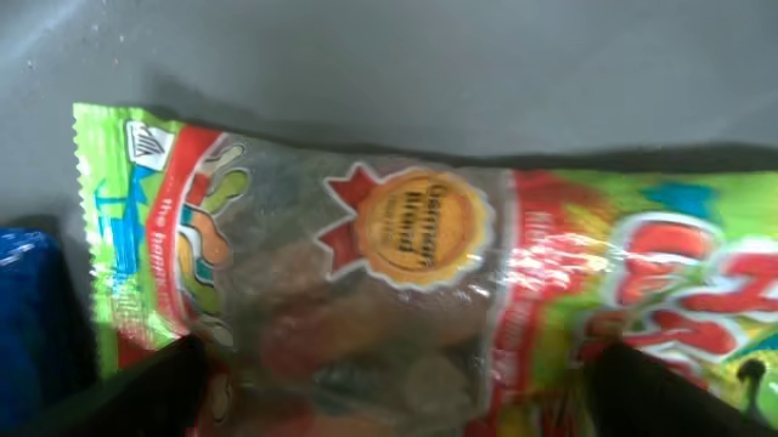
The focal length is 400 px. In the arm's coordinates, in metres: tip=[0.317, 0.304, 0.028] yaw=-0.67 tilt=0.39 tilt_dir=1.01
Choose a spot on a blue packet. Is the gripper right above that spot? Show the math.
Blue packet: pixel (24, 305)
Where the gripper would land: (387, 359)
Gap right in the image ≈ -0.089 m
Gap up in the image ≈ 0.011 m
Image right, in the arm's axes = (cos(yaw), sin(yaw)) = (cos(-0.67), sin(-0.67)) = (0.784, -0.621)
Image up, in the arm's axes = (-sin(yaw), cos(yaw)) = (0.621, 0.784)
Move = gap right × image right + gap up × image up = -0.089 × (0.784, -0.621) + 0.011 × (0.621, 0.784) = (-0.063, 0.064) m
New position = tip + move = (0.317, 0.304) + (-0.063, 0.064) = (0.254, 0.368) m
Distance to move = √((-0.063)² + 0.064²) = 0.090 m
Lined up (within 0.02 m)? 0.090 ≥ 0.02, so no
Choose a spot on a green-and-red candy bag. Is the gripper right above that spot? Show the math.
Green-and-red candy bag: pixel (401, 244)
Where the gripper would land: (387, 359)
Gap right in the image ≈ 0.003 m
Gap up in the image ≈ 0.030 m
Image right, in the arm's axes = (cos(yaw), sin(yaw)) = (cos(-0.67), sin(-0.67)) = (0.784, -0.621)
Image up, in the arm's axes = (-sin(yaw), cos(yaw)) = (0.621, 0.784)
Move = gap right × image right + gap up × image up = 0.003 × (0.784, -0.621) + 0.030 × (0.621, 0.784) = (0.021, 0.022) m
New position = tip + move = (0.317, 0.304) + (0.021, 0.022) = (0.338, 0.326) m
Distance to move = √(0.021² + 0.022²) = 0.030 m
Lined up (within 0.02 m)? 0.030 ≥ 0.02, so no
